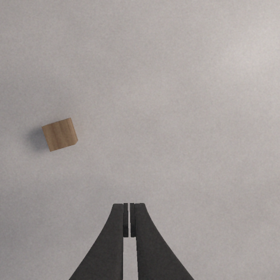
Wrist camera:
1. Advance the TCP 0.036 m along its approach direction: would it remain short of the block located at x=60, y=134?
Yes.
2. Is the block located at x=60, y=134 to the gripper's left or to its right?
Left.
